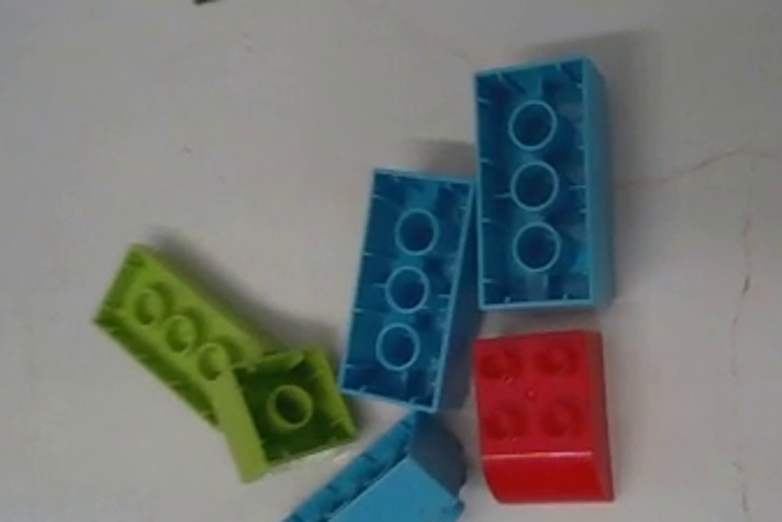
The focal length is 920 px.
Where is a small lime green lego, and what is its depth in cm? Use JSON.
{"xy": [189, 339], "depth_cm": 29.9}
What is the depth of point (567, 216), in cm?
24.3
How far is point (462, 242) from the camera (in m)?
0.24
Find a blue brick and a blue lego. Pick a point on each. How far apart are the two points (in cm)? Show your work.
Blue brick: at (416, 312), depth ≈ 25.2 cm
Blue lego: at (539, 112), depth ≈ 24.1 cm
Difference in the image plane ≈ 6.2 cm
Depth difference = 25.2 - 24.1 = 1.1 cm
Straight-line distance = √(difference in the image plane² + depth difference²) = √(6.2² + 1.1²) = 6.3 cm
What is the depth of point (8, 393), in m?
0.34
